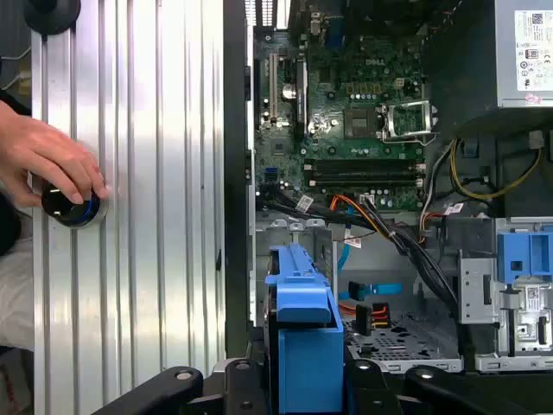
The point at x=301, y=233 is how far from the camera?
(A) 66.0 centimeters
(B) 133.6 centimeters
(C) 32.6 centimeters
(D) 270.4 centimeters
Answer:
C
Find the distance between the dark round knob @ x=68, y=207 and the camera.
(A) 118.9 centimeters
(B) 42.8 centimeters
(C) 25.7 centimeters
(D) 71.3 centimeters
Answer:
B
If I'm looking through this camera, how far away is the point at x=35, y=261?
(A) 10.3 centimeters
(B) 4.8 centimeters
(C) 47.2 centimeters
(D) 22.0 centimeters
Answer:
C
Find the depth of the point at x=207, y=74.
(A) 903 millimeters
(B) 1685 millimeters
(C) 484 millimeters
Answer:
C
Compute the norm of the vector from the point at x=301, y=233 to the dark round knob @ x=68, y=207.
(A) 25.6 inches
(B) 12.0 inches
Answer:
B
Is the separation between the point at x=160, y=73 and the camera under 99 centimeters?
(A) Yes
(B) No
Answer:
A
